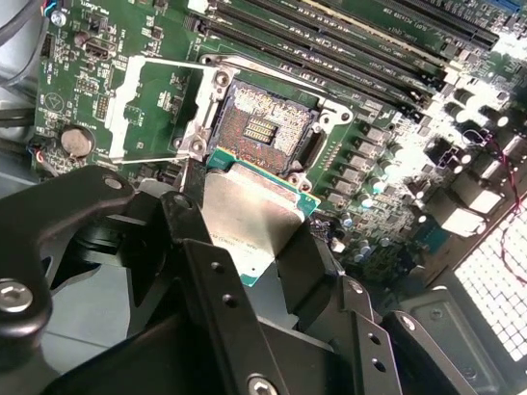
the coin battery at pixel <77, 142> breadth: 0.021 metres.
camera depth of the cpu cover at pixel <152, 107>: 0.246 metres.
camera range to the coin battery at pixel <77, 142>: 0.255 metres.
